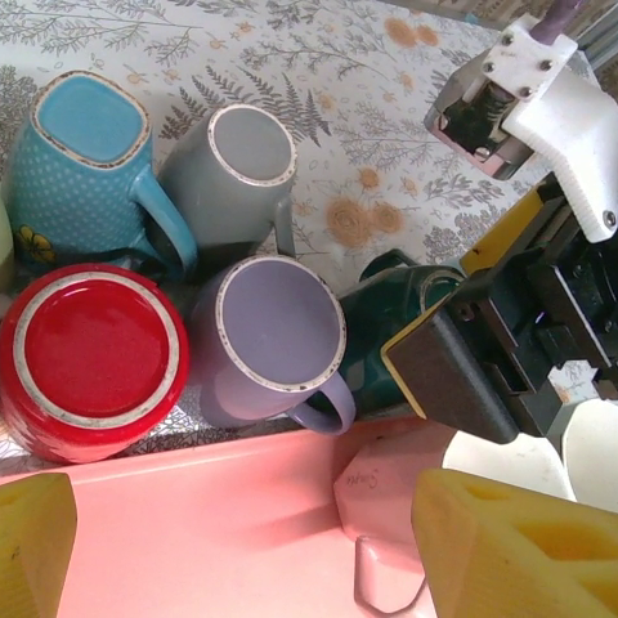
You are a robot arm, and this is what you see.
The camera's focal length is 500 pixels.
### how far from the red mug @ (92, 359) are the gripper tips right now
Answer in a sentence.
It measures 135 millimetres.

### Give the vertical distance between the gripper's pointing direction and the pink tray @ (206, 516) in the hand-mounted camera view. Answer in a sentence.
Moving 161 millimetres down aligns it.

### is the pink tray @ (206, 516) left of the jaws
yes

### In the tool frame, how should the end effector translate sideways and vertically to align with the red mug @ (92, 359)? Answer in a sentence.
Move the gripper 63 millimetres left and 40 millimetres down.

